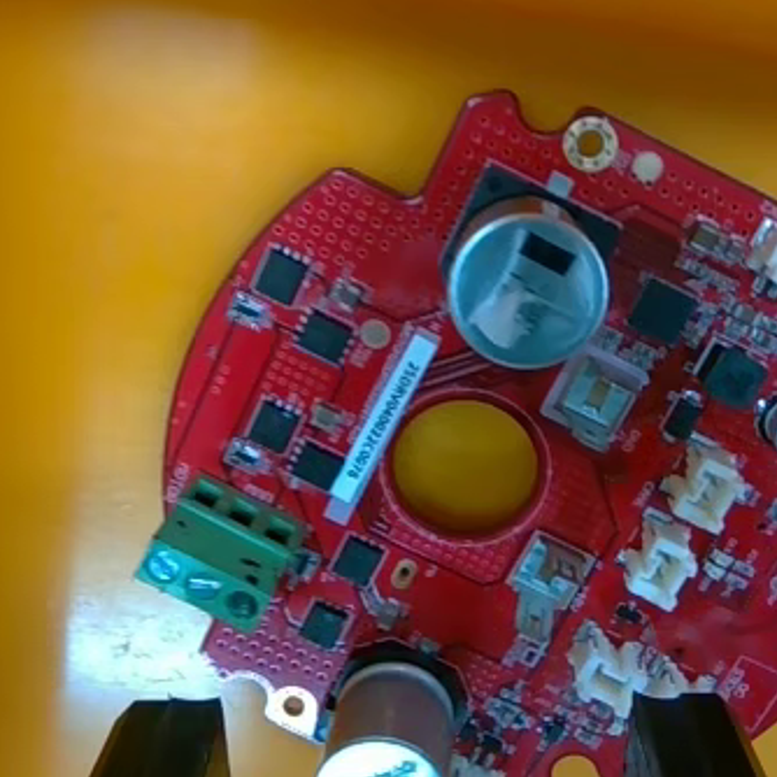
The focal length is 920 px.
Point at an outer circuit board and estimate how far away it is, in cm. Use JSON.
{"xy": [526, 478], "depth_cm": 11.8}
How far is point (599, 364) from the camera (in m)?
0.110
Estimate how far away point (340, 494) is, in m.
0.115
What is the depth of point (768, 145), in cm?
11.2
